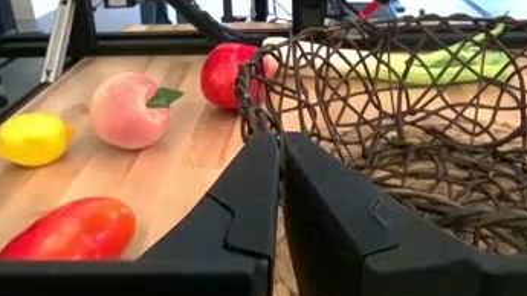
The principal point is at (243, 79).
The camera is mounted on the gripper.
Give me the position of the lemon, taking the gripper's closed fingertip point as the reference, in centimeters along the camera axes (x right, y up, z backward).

(-20.6, -3.3, -35.8)

